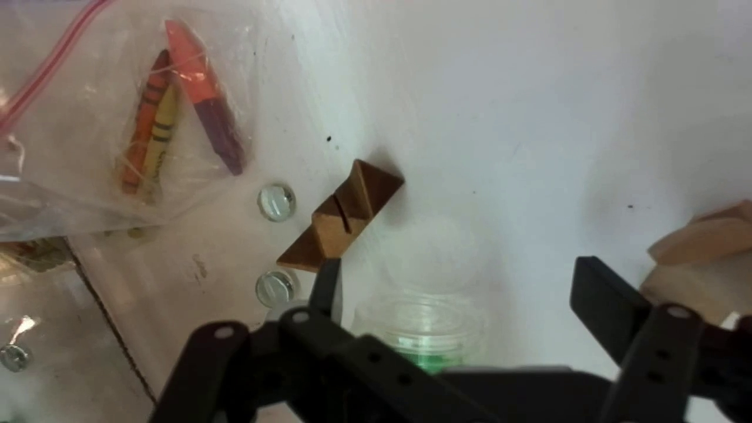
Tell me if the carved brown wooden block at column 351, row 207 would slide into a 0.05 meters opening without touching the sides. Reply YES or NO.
YES.
